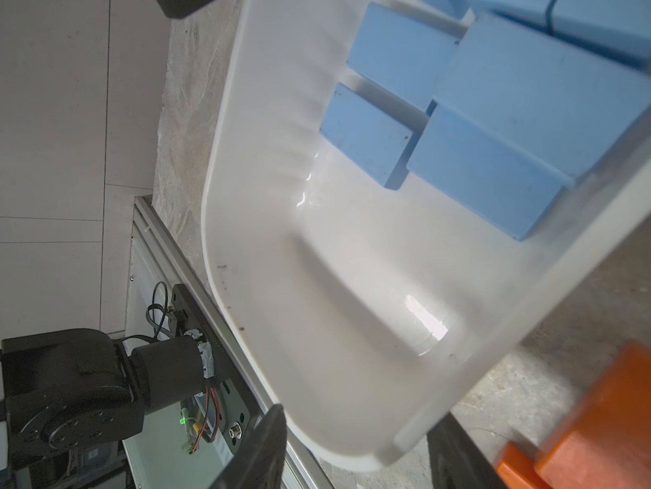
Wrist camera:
> Which way along the image's horizontal axis does the white tray at (375,294) need to go to meet the blue block at (557,100)? Reply with left or right.
right
> If the blue block at (557,100) stays put, which way does the blue cube at (367,135) go to reach it, right or left?
right
> Compared with the blue block at (557,100), is the white tray at (375,294) farther from the camera or closer to it?
farther
> Take the white tray at (375,294) as the reference point: in the frame, is the blue block at (557,100) up or down from it?
up
> Looking at the frame, which way is the blue cube at (367,135) from the white tray at (375,294), up or down?
up
